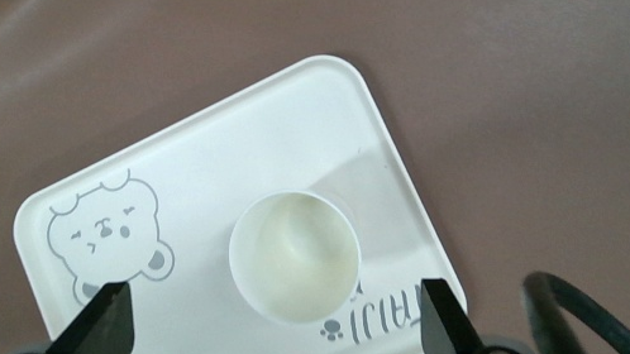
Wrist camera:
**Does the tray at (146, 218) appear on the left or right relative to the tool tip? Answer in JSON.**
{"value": "left"}

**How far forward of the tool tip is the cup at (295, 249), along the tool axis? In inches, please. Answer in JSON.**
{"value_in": 7.5}

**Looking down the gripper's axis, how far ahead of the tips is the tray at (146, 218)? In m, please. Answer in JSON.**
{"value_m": 0.217}

